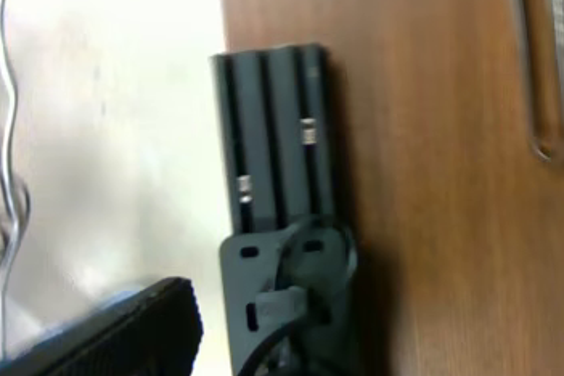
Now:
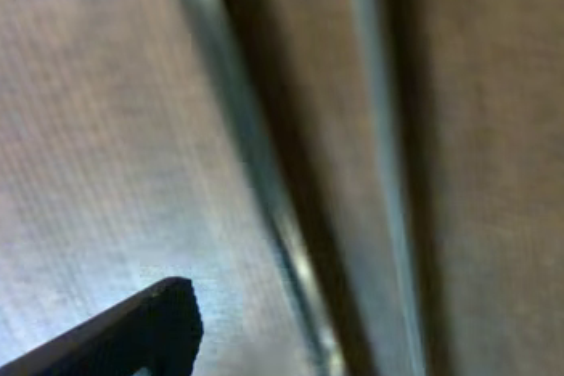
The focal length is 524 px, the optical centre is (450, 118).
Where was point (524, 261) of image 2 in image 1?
out of view
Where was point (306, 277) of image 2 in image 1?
[510, 3]
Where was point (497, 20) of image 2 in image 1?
out of view
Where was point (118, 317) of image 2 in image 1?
on the gripper
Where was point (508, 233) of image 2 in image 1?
out of view
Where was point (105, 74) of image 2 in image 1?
out of view
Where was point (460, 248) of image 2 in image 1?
out of view
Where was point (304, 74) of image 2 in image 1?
out of view
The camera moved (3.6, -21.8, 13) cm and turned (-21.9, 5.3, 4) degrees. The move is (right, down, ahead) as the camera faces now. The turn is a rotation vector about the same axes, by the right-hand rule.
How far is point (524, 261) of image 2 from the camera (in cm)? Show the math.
Same point in image 1: out of view, so can't triangulate
Depth ≈ 13.4 cm
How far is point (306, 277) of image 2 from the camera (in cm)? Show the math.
Same point in image 1: (510, 3)
Lens distortion: small
Corrected for the turn = (510, 3) rotated by (21.9, -5.3, -4) degrees = (450, -241)
Disparity in y = -241 − 277 = -518 px
Pixels from centre = -241 − 118 = -359 px
Depth = (focal length × move down − pixels from centre × move ahead) ÷ disparity = (524 × (-21.8) − (-359) × 13) ÷ (-518) = (-11423.2 − (-4667)) ÷ (-518) = -6756.2 ÷ (-518) = 13.0 cm
